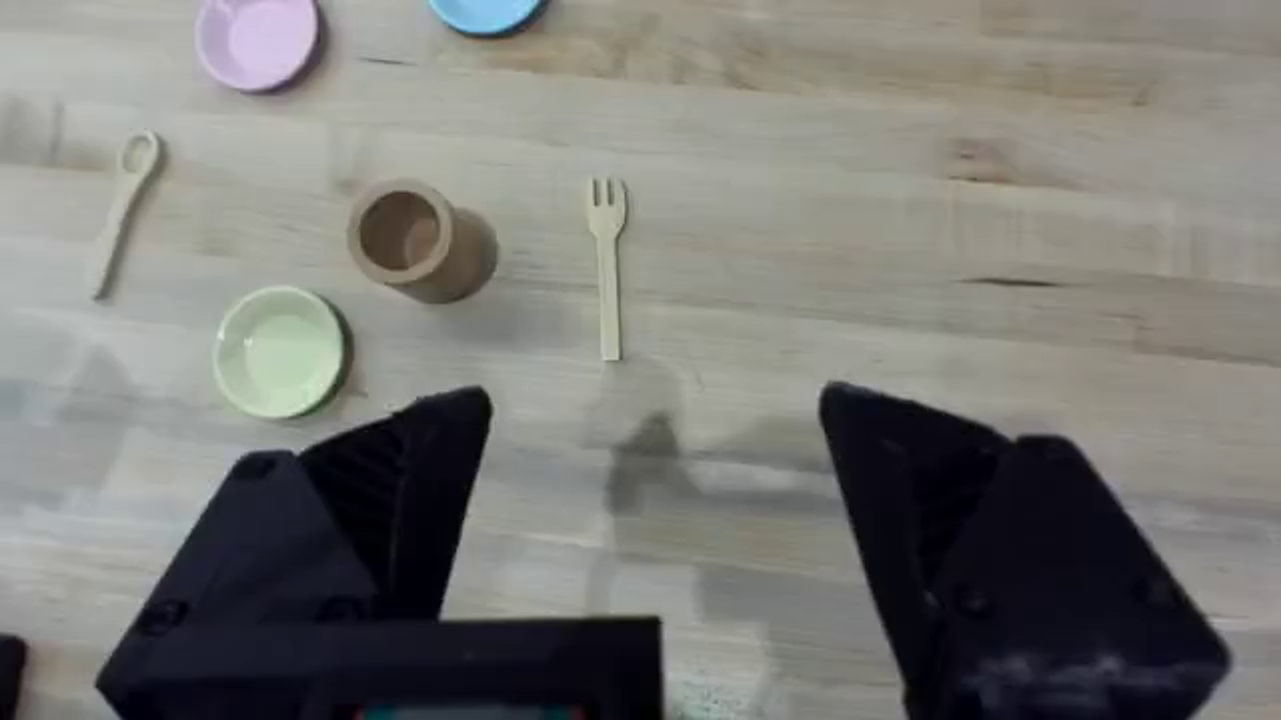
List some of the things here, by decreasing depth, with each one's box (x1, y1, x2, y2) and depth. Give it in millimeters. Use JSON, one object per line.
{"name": "wooden spoon", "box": [86, 132, 162, 300], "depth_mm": 465}
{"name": "pink bowl", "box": [196, 0, 318, 92], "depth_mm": 464}
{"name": "light green bowl", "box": [214, 286, 346, 420], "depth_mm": 440}
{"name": "wooden fork", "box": [586, 178, 628, 362], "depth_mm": 439}
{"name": "brown wooden cup", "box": [348, 180, 496, 304], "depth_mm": 427}

